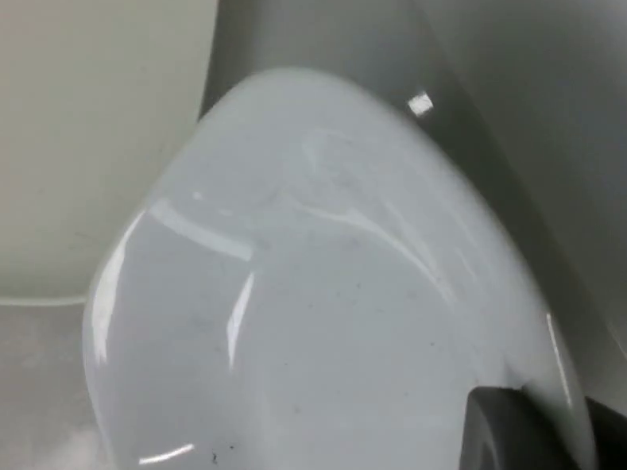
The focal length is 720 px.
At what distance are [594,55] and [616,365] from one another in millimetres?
109

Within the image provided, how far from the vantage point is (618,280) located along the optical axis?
256 mm

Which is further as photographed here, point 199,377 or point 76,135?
point 76,135

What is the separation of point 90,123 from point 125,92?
0.064 feet

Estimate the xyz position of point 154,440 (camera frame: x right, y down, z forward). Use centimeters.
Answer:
(-3.5, 4.5, 15.4)

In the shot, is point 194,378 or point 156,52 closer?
point 194,378

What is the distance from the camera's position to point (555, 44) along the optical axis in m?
0.268

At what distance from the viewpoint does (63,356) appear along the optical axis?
0.951 ft

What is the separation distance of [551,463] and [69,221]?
0.254 meters

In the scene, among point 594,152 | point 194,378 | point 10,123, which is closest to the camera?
point 194,378

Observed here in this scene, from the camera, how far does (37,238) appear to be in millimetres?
297

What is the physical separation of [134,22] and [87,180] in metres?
0.069

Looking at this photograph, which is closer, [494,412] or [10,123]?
[494,412]

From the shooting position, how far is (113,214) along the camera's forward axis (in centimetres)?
29.1

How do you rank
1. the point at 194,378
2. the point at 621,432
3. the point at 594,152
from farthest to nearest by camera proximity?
the point at 594,152
the point at 194,378
the point at 621,432

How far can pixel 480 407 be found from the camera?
0.090m

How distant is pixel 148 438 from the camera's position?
0.154 m

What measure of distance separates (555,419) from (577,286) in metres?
0.182

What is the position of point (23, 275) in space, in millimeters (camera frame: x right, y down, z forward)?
(-122, 17, 295)

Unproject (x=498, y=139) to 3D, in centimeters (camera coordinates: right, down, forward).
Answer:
(6.7, -3.5, 26.8)

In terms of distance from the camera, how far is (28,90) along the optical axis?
0.304m

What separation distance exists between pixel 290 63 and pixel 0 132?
129 millimetres

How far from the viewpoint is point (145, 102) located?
294 mm
